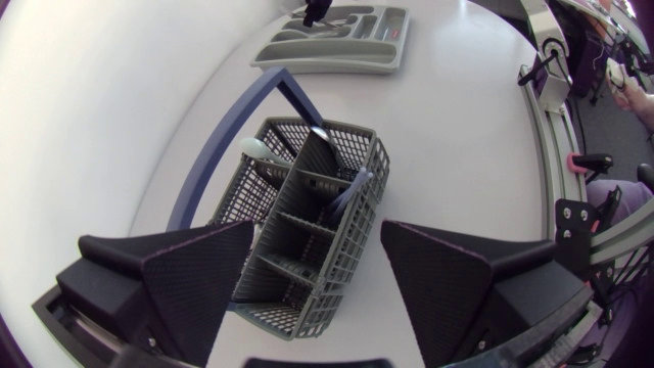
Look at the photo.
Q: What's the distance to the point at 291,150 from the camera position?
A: 0.340 meters from the camera.
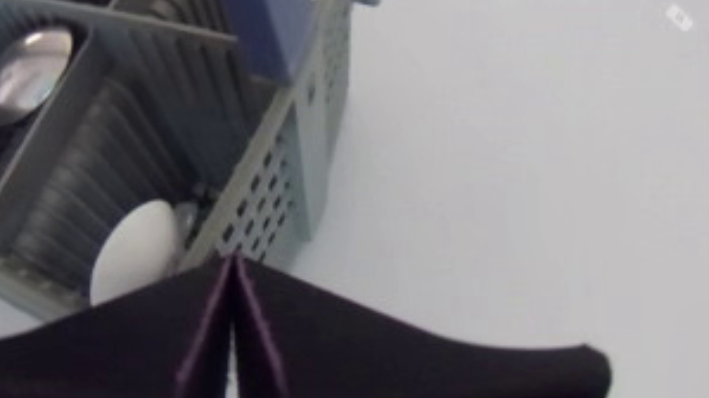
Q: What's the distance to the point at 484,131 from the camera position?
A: 0.248 meters from the camera.
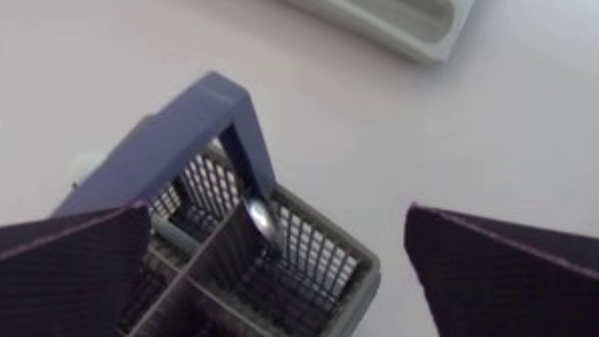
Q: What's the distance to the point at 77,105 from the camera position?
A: 0.387 meters from the camera.
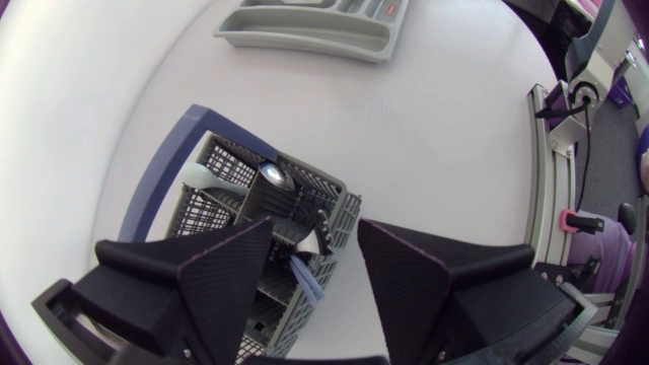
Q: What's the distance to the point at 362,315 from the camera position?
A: 0.234 meters from the camera.
